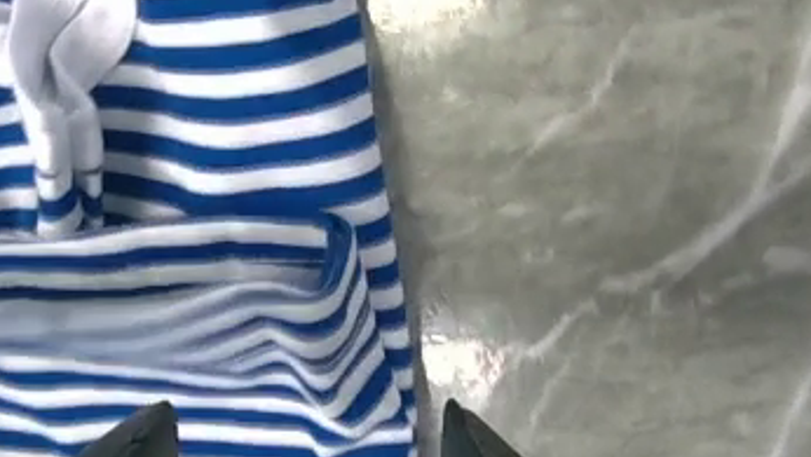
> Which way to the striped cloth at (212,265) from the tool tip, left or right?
left
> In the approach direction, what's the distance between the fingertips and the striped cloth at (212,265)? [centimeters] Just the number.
4.6
